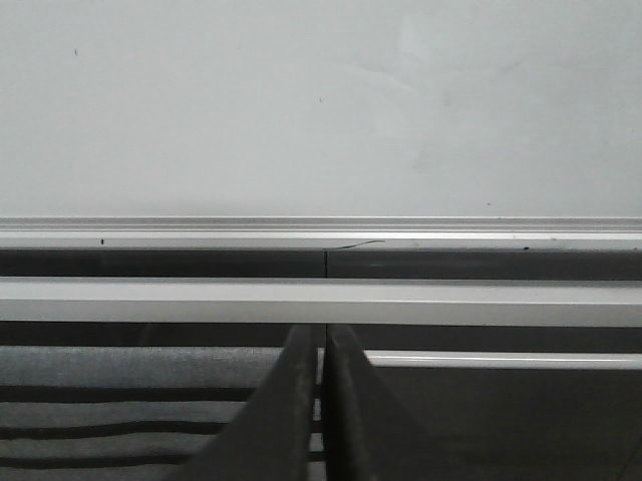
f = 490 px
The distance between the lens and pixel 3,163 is 219 mm.
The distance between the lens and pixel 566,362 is 294 mm.
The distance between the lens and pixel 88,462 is 351 mm.
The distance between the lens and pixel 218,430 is 330 mm.
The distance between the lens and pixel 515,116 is 206 mm.
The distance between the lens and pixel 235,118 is 207 mm.
